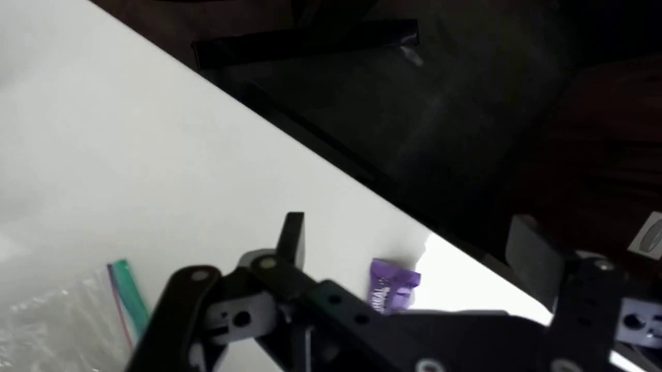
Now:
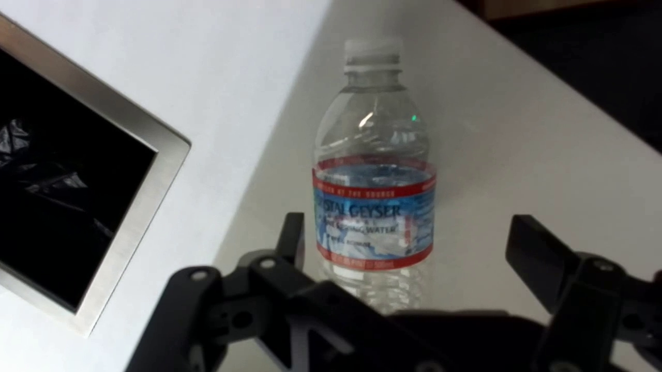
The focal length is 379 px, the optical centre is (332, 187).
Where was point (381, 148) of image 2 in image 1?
out of view
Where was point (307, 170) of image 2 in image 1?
out of view
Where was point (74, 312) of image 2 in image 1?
out of view
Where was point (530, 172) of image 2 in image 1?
[69, 63]
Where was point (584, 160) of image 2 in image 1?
[108, 54]
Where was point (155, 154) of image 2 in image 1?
out of view
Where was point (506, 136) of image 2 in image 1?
[42, 33]
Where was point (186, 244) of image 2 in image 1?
out of view
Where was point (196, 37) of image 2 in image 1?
out of view
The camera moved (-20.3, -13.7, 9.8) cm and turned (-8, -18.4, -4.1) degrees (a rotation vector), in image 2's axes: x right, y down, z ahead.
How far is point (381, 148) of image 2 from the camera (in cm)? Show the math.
Same point in image 1: out of view, so can't triangulate
Estimated depth ≈ 17.1 cm
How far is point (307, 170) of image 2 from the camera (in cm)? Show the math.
Same point in image 1: out of view, so can't triangulate
Estimated depth ≈ 23.4 cm
